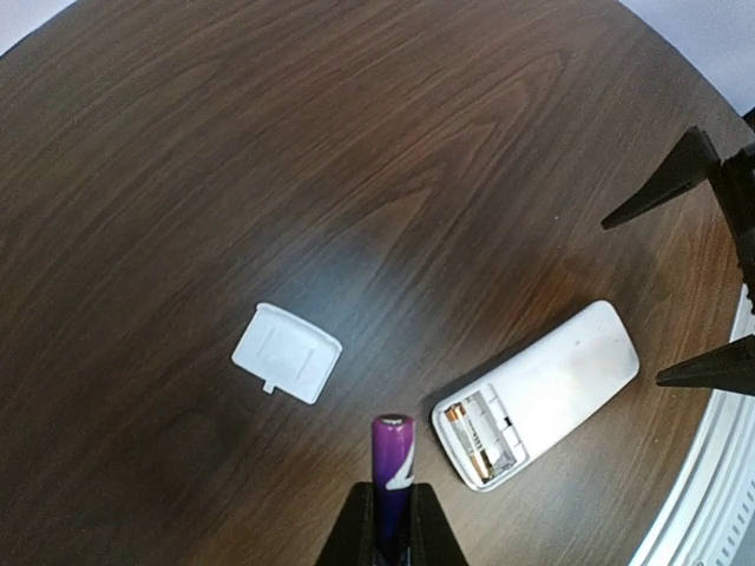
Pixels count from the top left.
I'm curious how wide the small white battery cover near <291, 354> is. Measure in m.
~0.048 m

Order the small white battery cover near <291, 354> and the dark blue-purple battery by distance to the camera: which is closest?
The dark blue-purple battery

